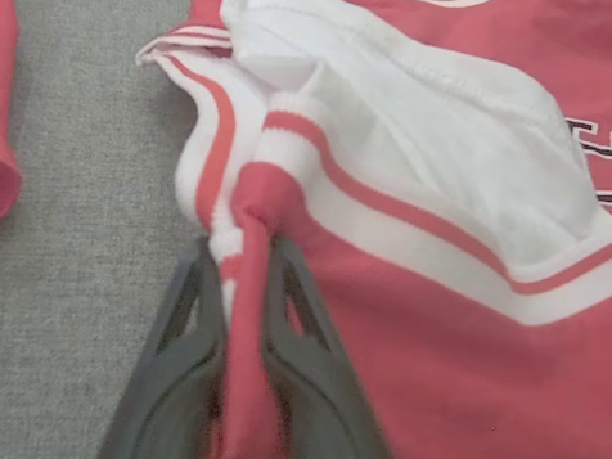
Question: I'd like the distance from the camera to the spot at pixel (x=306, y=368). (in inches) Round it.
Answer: 3 in

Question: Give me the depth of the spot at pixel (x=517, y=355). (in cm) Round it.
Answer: 15 cm

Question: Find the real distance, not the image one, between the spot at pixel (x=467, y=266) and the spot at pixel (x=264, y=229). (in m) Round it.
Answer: 0.05 m

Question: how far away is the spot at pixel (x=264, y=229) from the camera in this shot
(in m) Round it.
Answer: 0.10 m

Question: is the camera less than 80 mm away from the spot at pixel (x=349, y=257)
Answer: No

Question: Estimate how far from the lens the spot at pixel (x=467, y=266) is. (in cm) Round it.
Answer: 13 cm

